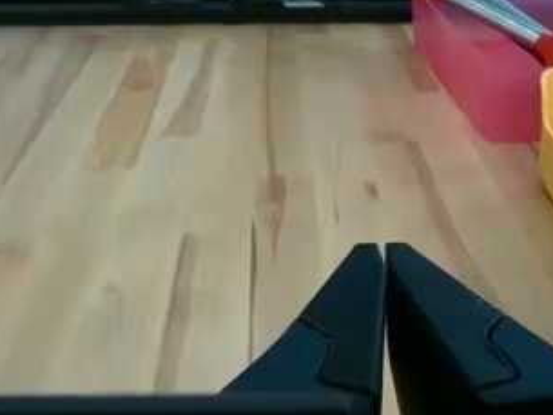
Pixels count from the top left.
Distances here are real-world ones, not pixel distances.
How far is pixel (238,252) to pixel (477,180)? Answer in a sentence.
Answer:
distance from pixel (238,252) to pixel (477,180) is roughly 18.4 cm
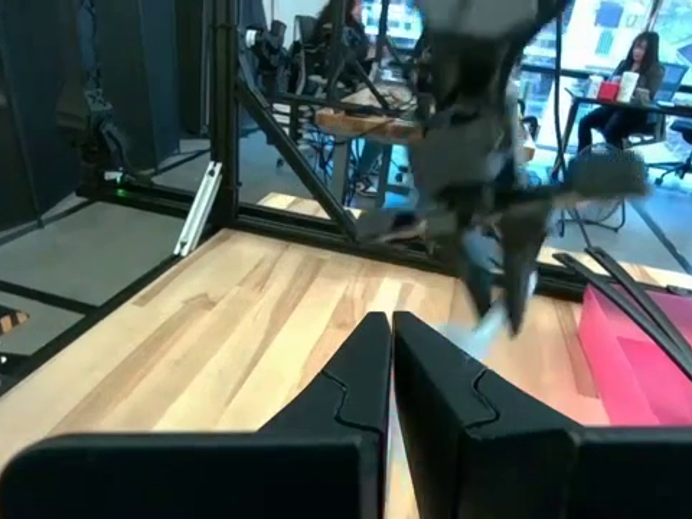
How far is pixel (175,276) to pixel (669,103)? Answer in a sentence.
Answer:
distance from pixel (175,276) to pixel (669,103) is roughly 427.5 cm
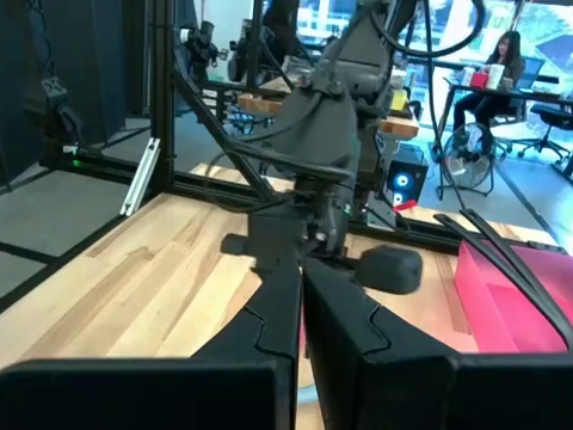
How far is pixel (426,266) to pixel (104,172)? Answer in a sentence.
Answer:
distance from pixel (426,266) to pixel (104,172) is roughly 63.6 cm
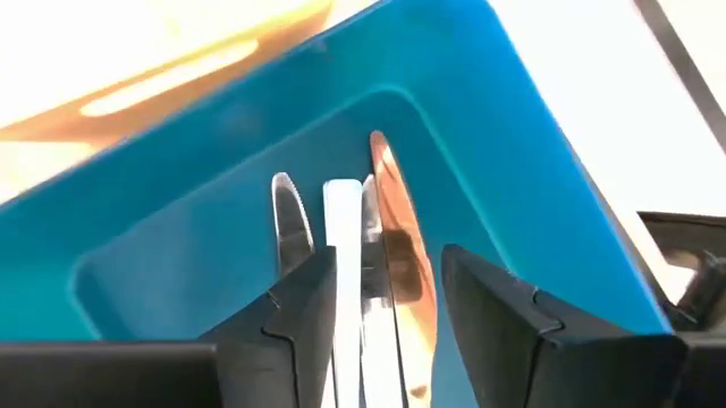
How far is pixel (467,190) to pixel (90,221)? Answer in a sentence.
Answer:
distance from pixel (467,190) to pixel (90,221) is roughly 14.8 cm
